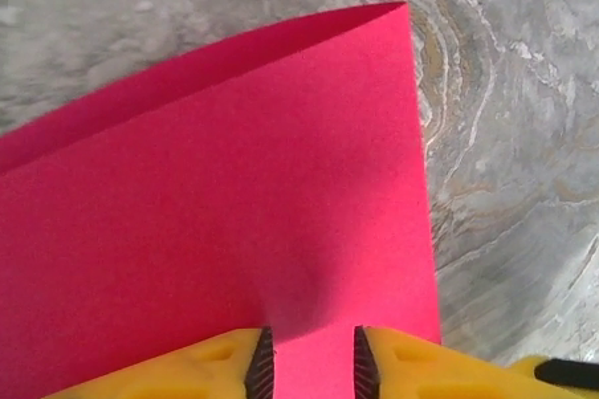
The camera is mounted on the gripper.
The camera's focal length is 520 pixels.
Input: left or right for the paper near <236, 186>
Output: Left
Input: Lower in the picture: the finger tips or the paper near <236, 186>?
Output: The finger tips
